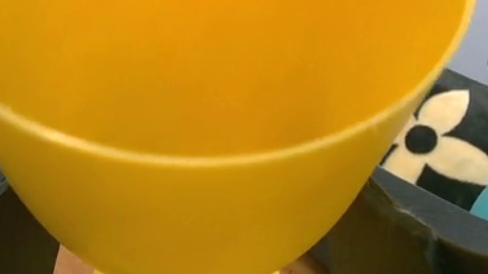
the yellow bowl seen at [188, 8] ahead of fingertips along the tool axis:
17 mm.
